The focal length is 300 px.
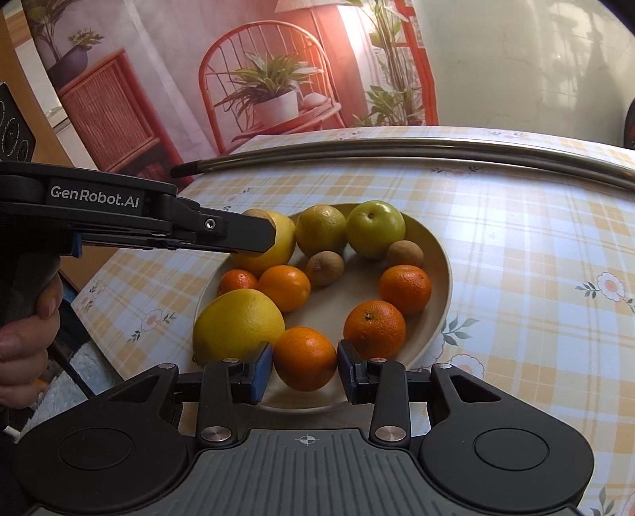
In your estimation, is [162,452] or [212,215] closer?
[162,452]

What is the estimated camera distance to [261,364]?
0.107 m

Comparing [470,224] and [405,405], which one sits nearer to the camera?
[405,405]

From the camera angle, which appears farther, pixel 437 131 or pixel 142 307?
pixel 437 131

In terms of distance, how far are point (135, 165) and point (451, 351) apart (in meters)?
0.804

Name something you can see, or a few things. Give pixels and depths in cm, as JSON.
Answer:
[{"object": "checked cloth", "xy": [536, 246], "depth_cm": 19.4}, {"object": "metal rod", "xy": [397, 151], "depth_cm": 35.4}, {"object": "large lemon-coloured fruit", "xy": [238, 324], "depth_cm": 16.7}]

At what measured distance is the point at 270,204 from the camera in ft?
1.247

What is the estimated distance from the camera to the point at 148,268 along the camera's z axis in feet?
1.229

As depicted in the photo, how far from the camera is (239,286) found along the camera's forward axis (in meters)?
0.221

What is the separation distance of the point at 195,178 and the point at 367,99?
663mm

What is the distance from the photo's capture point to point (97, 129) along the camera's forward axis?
0.548 m

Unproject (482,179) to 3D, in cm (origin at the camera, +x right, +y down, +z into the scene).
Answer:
(20.1, -11.2, 27.9)

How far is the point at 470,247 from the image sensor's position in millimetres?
220

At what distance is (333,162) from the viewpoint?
0.412m

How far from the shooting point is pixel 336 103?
2.770ft

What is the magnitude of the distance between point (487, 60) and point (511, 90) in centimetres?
17.1

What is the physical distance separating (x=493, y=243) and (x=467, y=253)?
0.028 meters

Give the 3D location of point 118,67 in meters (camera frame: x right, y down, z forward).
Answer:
(-0.466, -0.526, 0.486)
